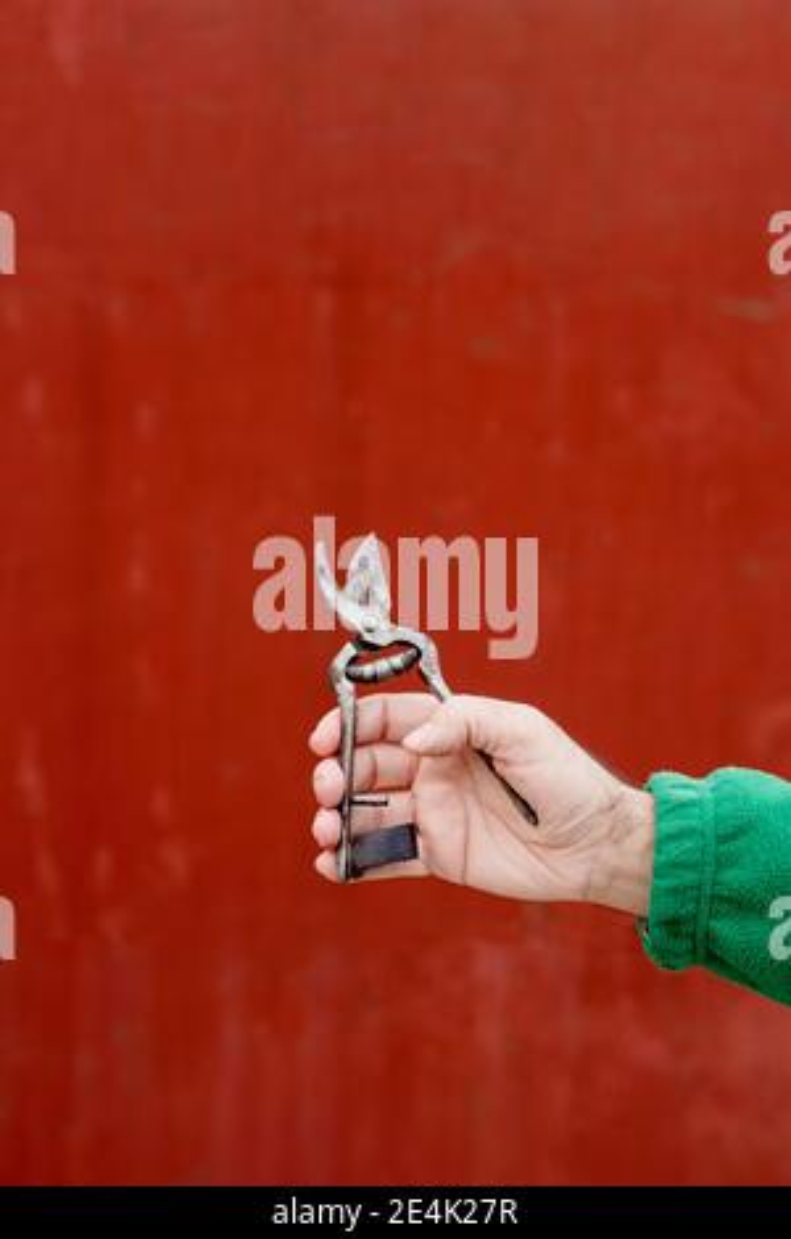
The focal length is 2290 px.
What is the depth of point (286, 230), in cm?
171.2
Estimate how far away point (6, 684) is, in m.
1.724
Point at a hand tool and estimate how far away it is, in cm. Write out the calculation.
Position in the image: (367, 670)
Opposite edges: (365, 539), (391, 863)
Size in pixels = sqrt((391 - 365)^2 + (863 - 539)^2) = 325 px
Actual size ≈ 18.0 cm
Depth = focal length * actual size / size in pixels = 2290 * 18.0 / 325 = 126.8 cm
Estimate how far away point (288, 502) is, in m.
1.717
